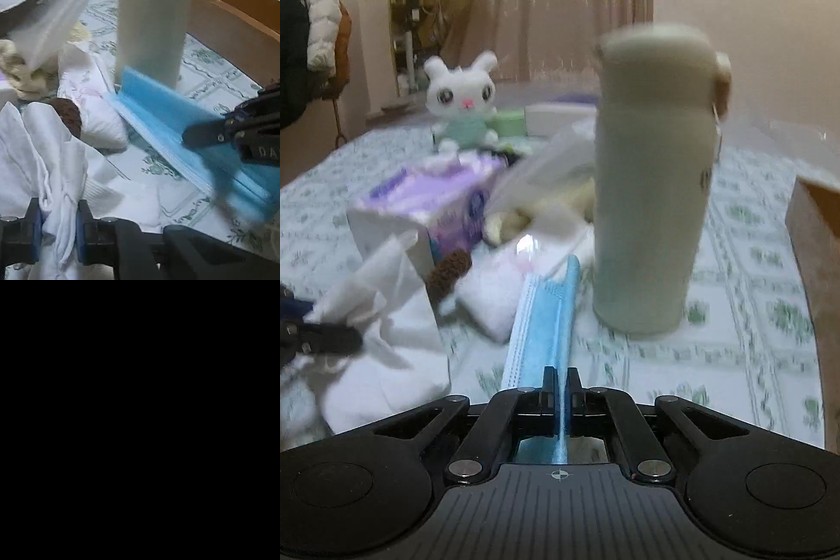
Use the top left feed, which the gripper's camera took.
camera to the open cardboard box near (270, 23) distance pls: 52.4 centimetres
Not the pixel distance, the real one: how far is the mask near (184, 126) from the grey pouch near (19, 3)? 20.4 centimetres
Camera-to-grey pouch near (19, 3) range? 27.5 centimetres
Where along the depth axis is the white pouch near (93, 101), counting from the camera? 23.8 centimetres
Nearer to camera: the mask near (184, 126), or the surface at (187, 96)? the mask near (184, 126)
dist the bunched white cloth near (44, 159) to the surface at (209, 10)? 34.0 centimetres
